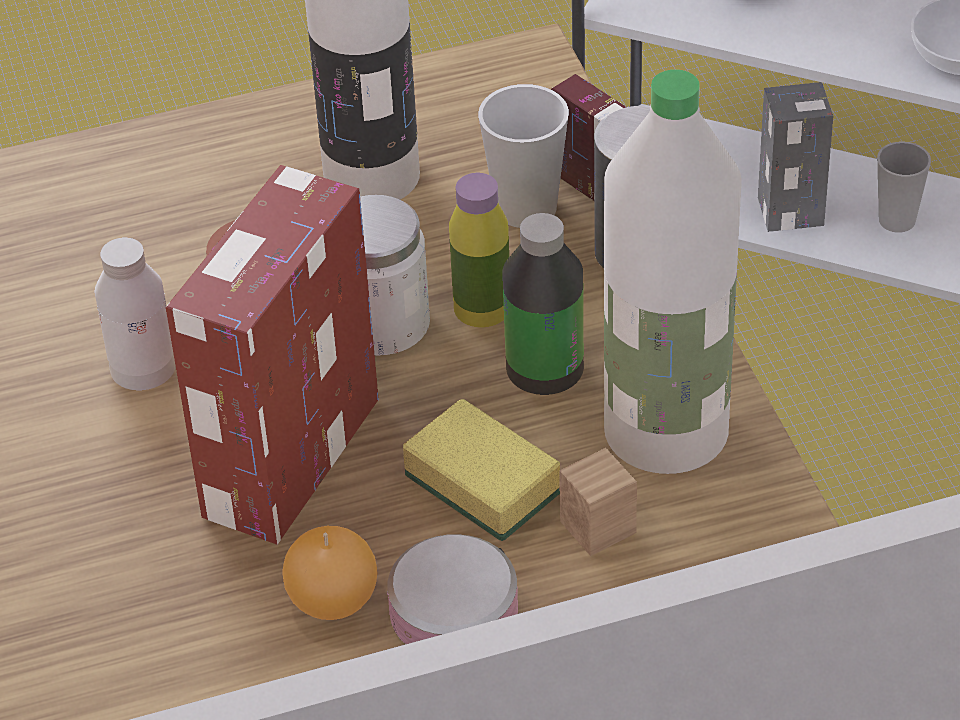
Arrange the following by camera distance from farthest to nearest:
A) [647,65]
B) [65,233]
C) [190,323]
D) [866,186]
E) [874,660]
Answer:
[647,65], [866,186], [65,233], [190,323], [874,660]

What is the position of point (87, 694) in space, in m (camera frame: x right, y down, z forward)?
(-0.255, 0.217, 1.639)

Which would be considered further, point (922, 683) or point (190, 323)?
point (190, 323)

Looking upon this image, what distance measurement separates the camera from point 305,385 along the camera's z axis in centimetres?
168.6

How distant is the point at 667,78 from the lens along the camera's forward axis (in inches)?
61.86

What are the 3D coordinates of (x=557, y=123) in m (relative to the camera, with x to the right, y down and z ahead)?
(0.059, -0.179, 1.912)

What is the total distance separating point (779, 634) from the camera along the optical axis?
4.162 feet

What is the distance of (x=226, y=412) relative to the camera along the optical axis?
1.645m

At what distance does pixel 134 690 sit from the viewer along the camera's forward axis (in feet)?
5.381

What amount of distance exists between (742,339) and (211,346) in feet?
5.279

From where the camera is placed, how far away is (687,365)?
1682 millimetres

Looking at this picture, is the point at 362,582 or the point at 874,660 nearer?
the point at 874,660

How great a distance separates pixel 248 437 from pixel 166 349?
7.57 inches

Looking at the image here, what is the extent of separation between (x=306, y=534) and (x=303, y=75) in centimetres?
194.4

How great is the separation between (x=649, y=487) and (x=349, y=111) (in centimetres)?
37.9

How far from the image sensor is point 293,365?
65.28 inches

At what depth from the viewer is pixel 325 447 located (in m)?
1.750
